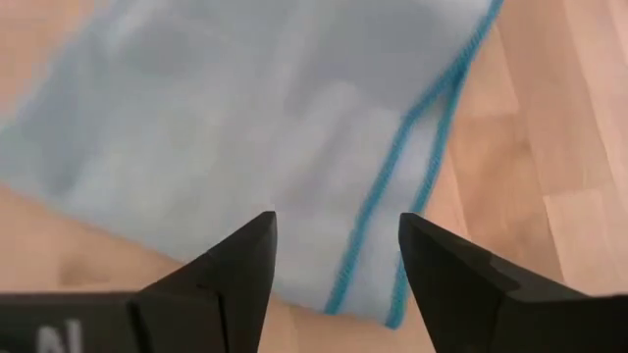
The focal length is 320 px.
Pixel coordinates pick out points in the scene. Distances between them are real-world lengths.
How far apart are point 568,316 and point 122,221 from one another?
15.8 cm

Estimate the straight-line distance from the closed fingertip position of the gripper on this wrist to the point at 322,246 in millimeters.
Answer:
45

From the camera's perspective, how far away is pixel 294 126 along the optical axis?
159 millimetres

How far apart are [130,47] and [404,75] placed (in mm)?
141

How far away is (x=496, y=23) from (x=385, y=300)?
170 mm

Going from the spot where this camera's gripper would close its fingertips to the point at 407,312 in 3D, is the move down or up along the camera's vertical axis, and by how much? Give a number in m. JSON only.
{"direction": "down", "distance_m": 0.046}

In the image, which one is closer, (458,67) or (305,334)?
(305,334)

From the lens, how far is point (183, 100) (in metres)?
0.16

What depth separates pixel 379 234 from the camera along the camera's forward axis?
156mm

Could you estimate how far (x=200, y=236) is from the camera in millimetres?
147

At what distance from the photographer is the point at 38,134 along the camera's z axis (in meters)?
0.15

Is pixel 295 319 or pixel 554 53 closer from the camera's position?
pixel 295 319

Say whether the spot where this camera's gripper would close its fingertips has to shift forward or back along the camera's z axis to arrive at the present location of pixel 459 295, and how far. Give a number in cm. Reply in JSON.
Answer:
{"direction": "back", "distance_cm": 3.4}

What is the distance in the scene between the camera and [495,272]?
2.55 inches

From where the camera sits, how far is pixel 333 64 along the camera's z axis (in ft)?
0.55

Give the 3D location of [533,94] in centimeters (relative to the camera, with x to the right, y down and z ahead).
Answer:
(12.6, -4.7, 18.1)

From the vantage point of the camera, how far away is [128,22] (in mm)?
159

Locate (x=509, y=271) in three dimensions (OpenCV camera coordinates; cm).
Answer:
(4.1, 1.9, 6.5)

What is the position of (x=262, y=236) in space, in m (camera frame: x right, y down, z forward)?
(-0.013, 0.015, 0.082)

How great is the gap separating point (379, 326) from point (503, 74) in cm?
15.4

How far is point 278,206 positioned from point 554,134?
0.16 m

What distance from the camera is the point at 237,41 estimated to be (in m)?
0.17

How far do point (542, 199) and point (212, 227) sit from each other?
0.17 metres

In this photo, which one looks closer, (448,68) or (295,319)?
(295,319)

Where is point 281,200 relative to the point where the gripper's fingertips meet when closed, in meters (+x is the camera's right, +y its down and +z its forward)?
(-0.025, -0.008, 0.043)
